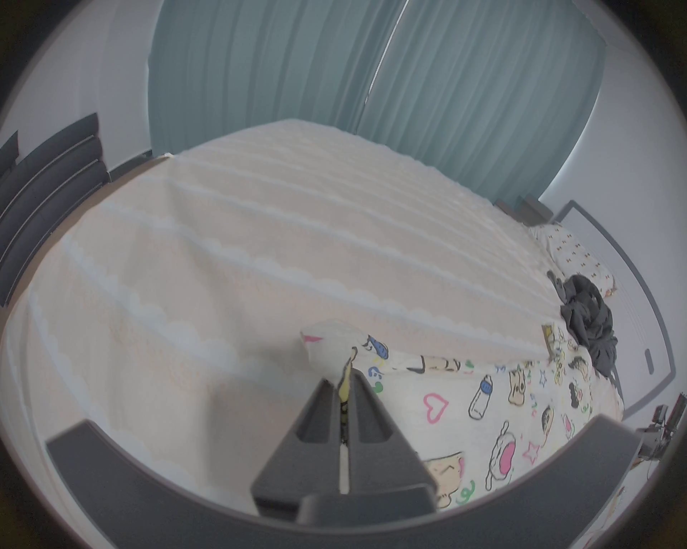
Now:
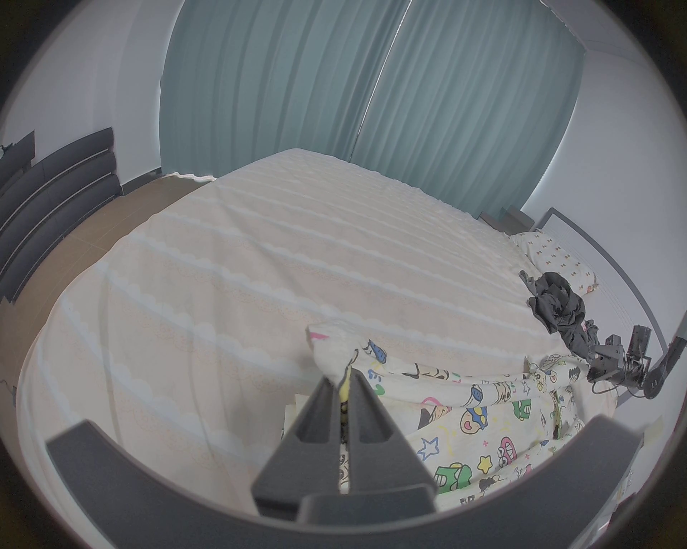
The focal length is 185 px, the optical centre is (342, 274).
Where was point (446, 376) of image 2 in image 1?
moved
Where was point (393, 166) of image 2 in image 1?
[405, 144]
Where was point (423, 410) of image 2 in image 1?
moved
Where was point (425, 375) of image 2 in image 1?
moved
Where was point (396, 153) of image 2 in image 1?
[408, 128]
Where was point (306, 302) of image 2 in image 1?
[262, 371]
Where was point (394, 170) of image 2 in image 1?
[405, 149]
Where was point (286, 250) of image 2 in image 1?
[241, 254]
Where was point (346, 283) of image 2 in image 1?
[347, 318]
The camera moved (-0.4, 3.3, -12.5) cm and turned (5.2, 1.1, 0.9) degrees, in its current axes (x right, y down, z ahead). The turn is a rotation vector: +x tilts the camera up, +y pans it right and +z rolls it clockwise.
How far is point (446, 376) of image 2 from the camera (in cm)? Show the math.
In image 1: it moved, so can't triangulate
Depth by eye ≈ 11.4 cm
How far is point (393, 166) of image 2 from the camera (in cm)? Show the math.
In image 1: (405, 144)
Lens distortion: too large to triangulate
Depth by eye ≈ 118.2 cm
